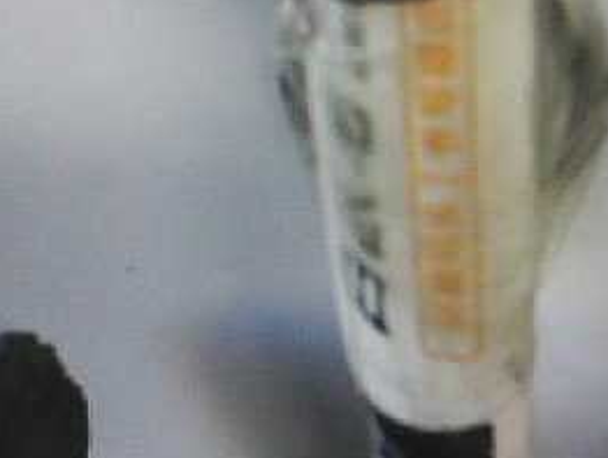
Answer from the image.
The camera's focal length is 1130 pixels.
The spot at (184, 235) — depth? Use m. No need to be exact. 0.12
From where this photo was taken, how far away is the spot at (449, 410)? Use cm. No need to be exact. 10
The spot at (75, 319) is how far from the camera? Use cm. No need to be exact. 13
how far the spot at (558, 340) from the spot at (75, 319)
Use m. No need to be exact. 0.05
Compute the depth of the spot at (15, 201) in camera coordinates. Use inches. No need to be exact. 5
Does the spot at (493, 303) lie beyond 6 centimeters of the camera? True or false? true
